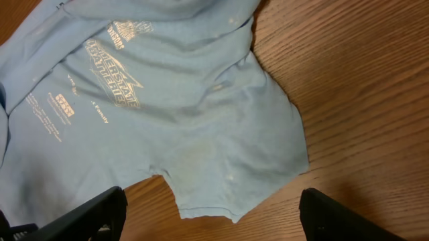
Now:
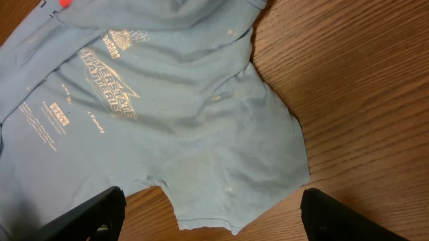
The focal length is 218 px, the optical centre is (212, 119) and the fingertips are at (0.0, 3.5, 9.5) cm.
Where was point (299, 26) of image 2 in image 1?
[299, 15]
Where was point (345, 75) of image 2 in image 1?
[343, 64]
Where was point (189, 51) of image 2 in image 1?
[191, 41]
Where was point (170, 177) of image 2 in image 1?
[172, 166]
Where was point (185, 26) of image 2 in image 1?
[187, 16]
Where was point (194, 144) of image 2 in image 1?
[196, 133]
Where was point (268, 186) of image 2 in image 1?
[268, 174]
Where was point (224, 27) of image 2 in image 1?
[226, 16]
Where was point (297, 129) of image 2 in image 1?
[296, 117]
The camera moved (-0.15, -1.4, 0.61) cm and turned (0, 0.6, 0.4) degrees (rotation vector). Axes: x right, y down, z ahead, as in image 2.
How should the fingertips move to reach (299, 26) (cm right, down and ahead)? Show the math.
In image 1: (299, 15)
Lens distortion: small
Corrected for the turn = (299, 15) rotated by (0, -0.6, -0.4) degrees = (296, 15)
Disparity in y = 15 - 26 = -11 px
Pixels from centre = 15 - 119 = -104 px
Depth = (focal length * move down - pixels from centre * move ahead) / disparity = (218 * (-1.4) - (-104) * 0.61) / (-11) = (-305.2 - (-63.44)) / (-11) = -241.76 / (-11) = 22.0 cm
Right of the camera = (x - centre x) * depth / focal length = (299 - 212) * 22.0 / 218 = 8.8 cm
Down from the camera = (y - centre y) * depth / focal length = (26 - 119) * 22.0 / 218 = -9.4 cm
Offset = (right, down, depth) - fingertips = (8.8, -9.4, 22.0) - (0.0, 3.5, 9.5) = (8.8, -12.9, 12.5) cm
Between the fingers? no
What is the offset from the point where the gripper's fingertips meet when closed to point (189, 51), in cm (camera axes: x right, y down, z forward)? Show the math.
In image 1: (191, 41)
Lens distortion: small
Corrected for the turn = (191, 41) rotated by (0, -0.6, -0.4) degrees = (188, 41)
Disparity in y = 41 - 51 = -10 px
Pixels from centre = 41 - 119 = -78 px
Depth = (focal length * move down - pixels from centre * move ahead) / disparity = (218 * (-1.4) - (-78) * 0.61) / (-10) = (-305.2 - (-47.58)) / (-10) = -257.62 / (-10) = 25.8 cm
Right of the camera = (x - centre x) * depth / focal length = (189 - 212) * 25.8 / 218 = -2.7 cm
Down from the camera = (y - centre y) * depth / focal length = (51 - 119) * 25.8 / 218 = -8.0 cm
Offset = (right, down, depth) - fingertips = (-2.7, -8.0, 25.8) - (0.0, 3.5, 9.5) = (-2.7, -11.5, 16.3) cm
Between the fingers? no
